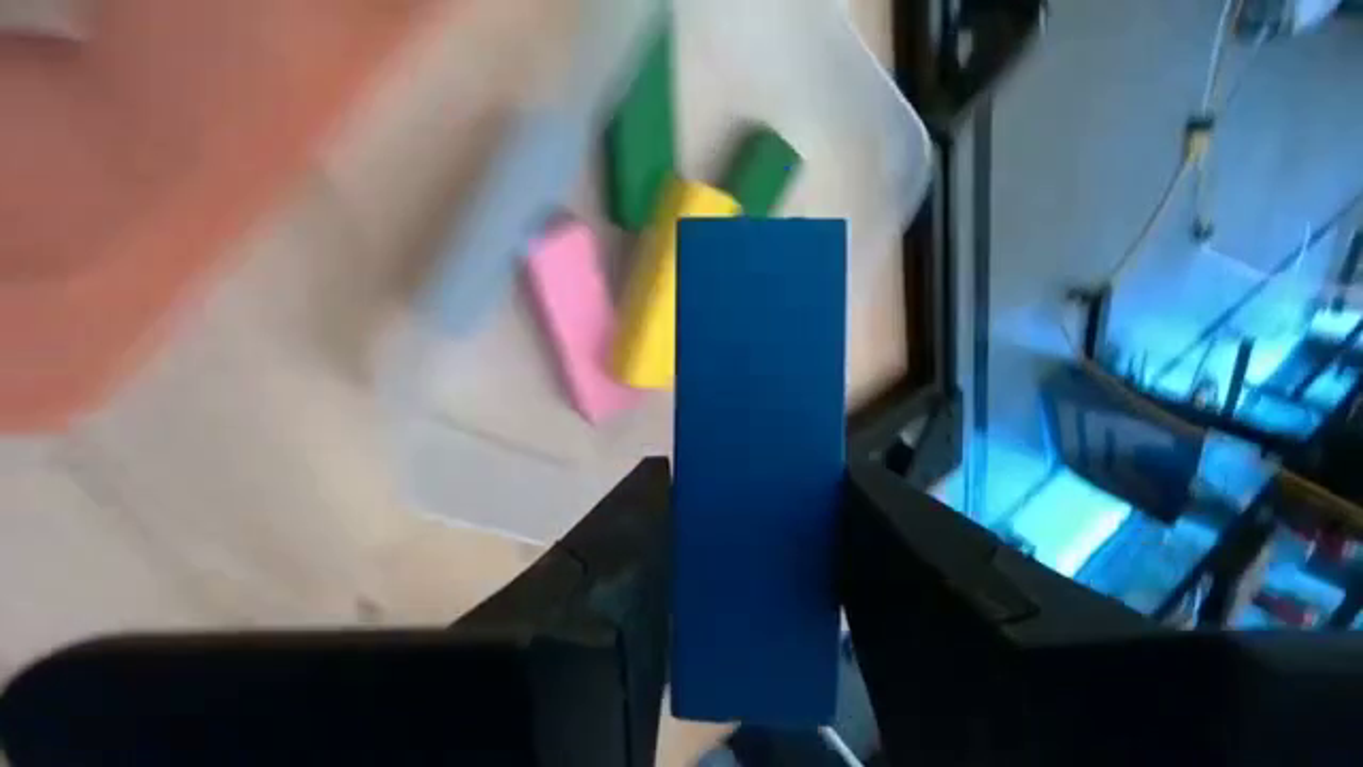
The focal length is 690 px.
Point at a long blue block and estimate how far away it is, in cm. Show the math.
Pixel: (759, 461)
Endpoints: (751, 723), (765, 221)
Span in the image = sqrt((765 - 751)**2 + (723 - 221)**2) = 502 px
Real span ~ 7.0 cm
Distance = focal length * real span / span in the image = 690 * 7.0 / 502 = 9.6 cm
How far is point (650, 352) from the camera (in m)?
0.264
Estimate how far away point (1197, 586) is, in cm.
160.1
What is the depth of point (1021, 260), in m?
2.128
